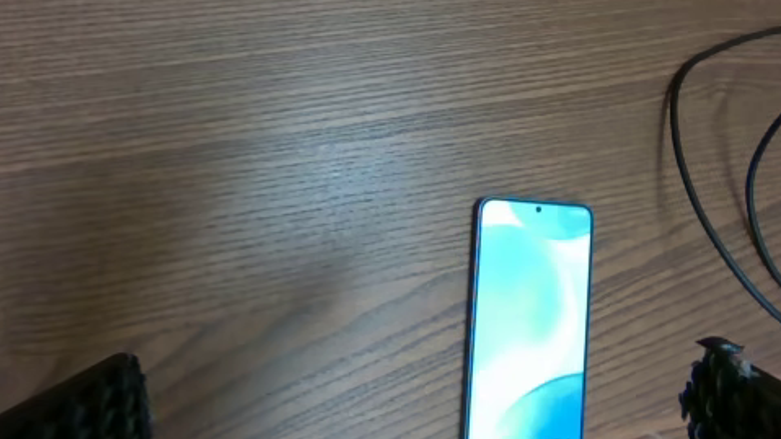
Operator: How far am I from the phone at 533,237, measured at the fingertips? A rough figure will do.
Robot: I'd put it at 9 in.
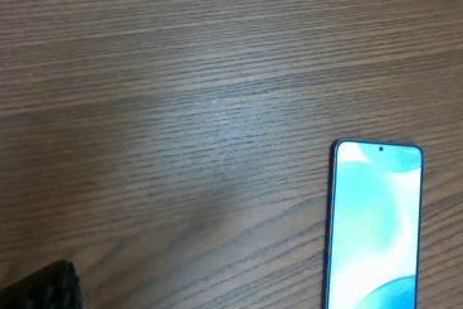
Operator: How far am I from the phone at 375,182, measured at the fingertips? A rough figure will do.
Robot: I'd put it at 9 in.
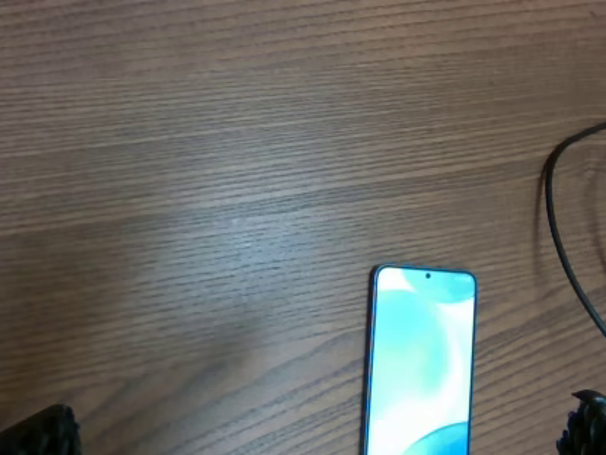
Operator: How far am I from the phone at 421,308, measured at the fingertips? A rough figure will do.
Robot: I'd put it at 9 in.
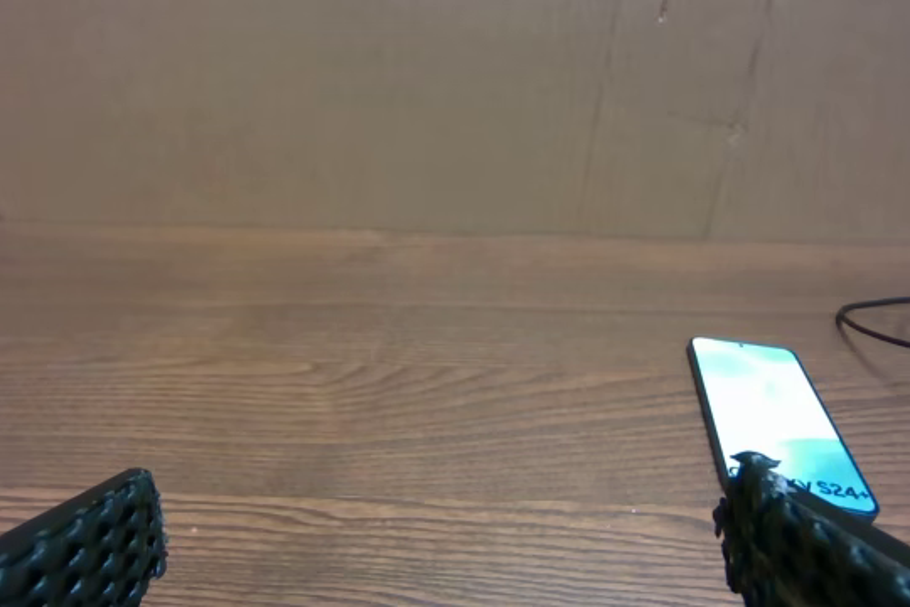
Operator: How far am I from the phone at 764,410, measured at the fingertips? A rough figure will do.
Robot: I'd put it at 13 in.
